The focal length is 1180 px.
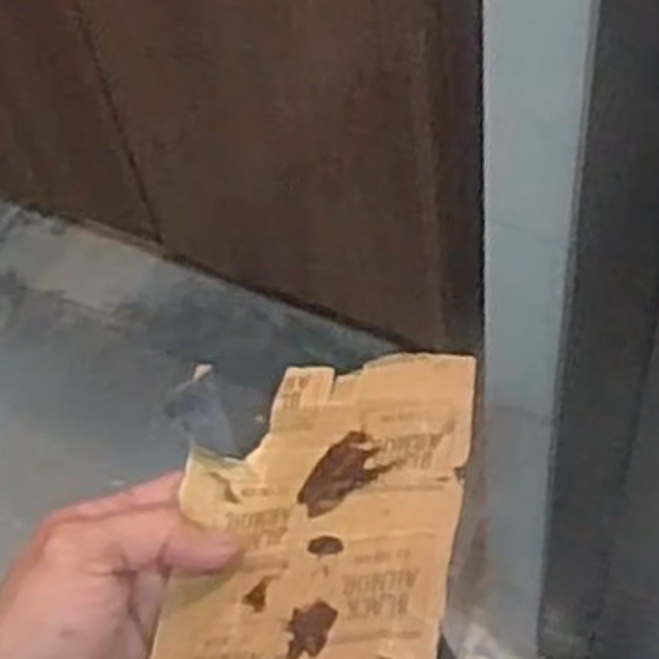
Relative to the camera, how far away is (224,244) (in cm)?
97.9

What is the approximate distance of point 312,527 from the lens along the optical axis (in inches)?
16.95

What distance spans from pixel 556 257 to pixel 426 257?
0.260 meters

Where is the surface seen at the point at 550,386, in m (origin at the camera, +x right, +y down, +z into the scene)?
(0.129, 0.033, 0.680)

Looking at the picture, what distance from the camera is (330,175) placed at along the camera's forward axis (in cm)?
84.2

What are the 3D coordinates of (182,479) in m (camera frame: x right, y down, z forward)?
(-0.055, 0.057, 0.465)

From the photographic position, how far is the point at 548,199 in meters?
0.553

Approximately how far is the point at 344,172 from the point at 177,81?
5.53 inches

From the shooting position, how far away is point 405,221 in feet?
2.731

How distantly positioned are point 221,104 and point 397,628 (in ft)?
1.774

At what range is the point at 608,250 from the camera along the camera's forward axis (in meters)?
0.544

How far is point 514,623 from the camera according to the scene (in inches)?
40.56

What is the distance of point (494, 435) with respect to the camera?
77.8 centimetres

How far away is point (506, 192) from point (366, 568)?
0.231 metres

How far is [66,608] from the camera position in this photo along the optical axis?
0.405 meters

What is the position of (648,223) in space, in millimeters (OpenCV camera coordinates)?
(140, -47, 503)

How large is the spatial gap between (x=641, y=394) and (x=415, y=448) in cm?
20.9

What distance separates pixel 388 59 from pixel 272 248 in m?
0.272

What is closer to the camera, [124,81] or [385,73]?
[385,73]
